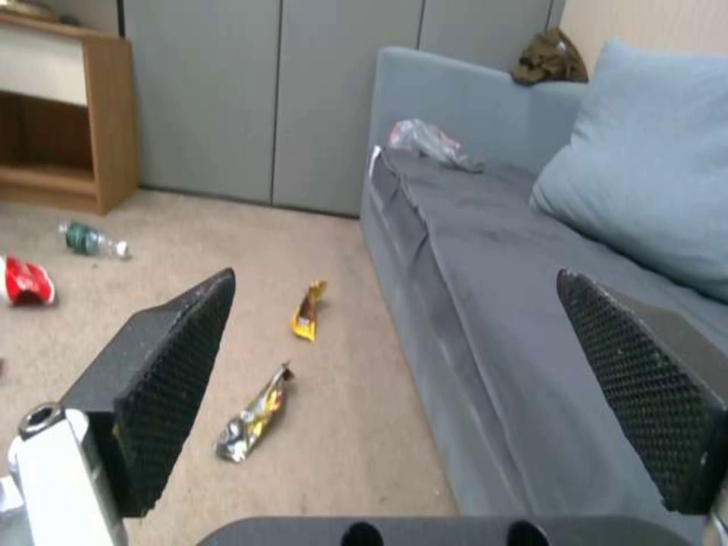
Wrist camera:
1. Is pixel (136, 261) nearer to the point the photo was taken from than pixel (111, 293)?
no
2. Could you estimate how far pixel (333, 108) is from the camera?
1.655 m.
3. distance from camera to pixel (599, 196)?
About 0.861 m from the camera.
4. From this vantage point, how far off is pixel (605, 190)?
It's roughly 0.854 m from the lens.
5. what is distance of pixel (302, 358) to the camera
About 0.885 m.
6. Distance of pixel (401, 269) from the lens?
I'd estimate 0.909 m.
